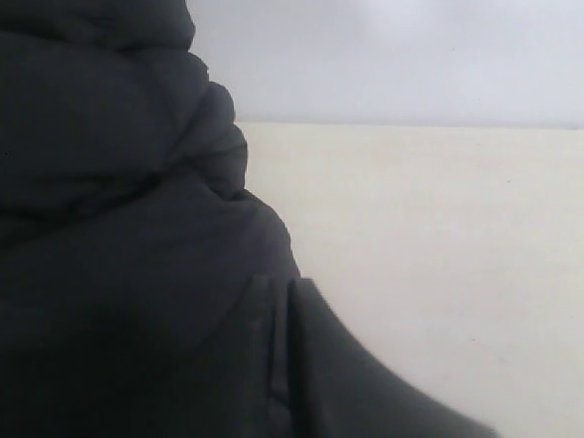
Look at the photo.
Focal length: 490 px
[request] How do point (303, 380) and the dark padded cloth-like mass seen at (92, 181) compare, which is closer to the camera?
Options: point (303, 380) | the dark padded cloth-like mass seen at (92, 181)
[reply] point (303, 380)
